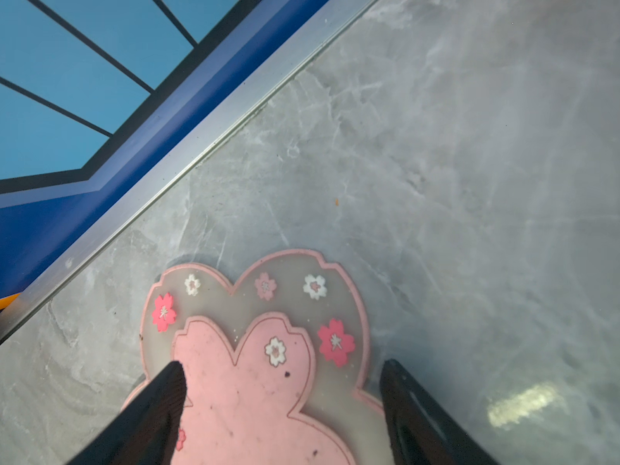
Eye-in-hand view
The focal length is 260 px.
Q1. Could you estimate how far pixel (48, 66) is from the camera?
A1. 10.5 centimetres.

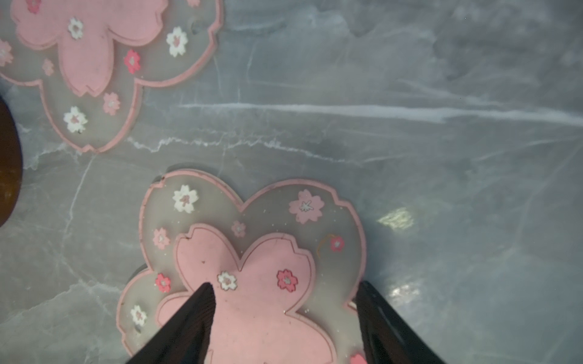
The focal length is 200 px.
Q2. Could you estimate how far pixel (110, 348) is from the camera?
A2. 13.1 centimetres.

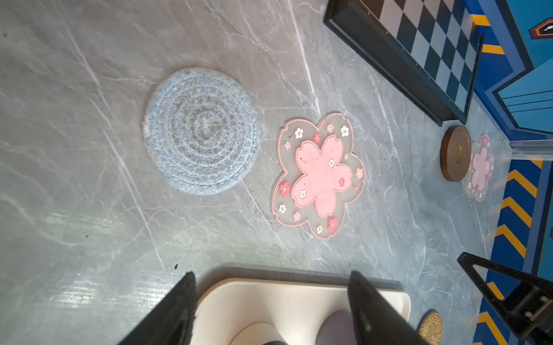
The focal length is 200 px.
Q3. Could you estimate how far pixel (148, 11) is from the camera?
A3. 16.2 centimetres.

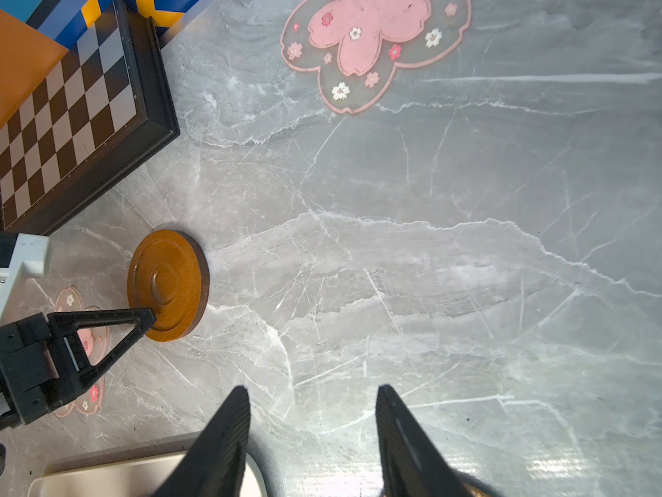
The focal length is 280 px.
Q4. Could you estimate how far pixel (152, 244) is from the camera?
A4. 28.6 centimetres.

